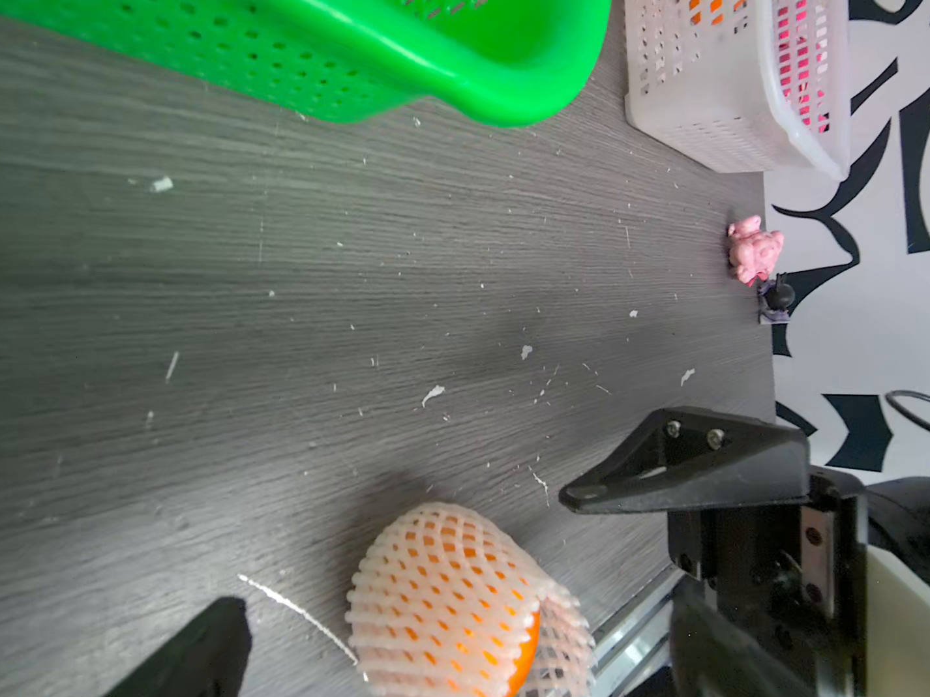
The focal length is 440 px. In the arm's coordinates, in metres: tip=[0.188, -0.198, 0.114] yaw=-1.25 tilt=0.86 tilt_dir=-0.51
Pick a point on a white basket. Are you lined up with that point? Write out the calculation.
White basket: pixel (737, 69)
Spot straight below the gripper: (280, 529)
Error right in the picture ≈ 0.236 m
Error up in the picture ≈ 0.235 m
Picture right, in the arm's axes = (cos(yaw), sin(yaw)) = (cos(-1.25), sin(-1.25)) = (0.315, -0.949)
Picture up, in the arm's axes = (-sin(yaw), cos(yaw)) = (0.949, 0.315)
Move = error right * picture right + error up * picture up = 0.236 * (0.315, -0.949) + 0.235 * (0.949, 0.315) = (0.297, -0.150) m
New position = tip + move = (0.188, -0.198) + (0.297, -0.150) = (0.485, -0.348) m
Length of the move = sqrt(0.297^2 + (-0.150)^2) = 0.333 m
Lined up (within 0.02 m)? 0.333 >= 0.02, so no
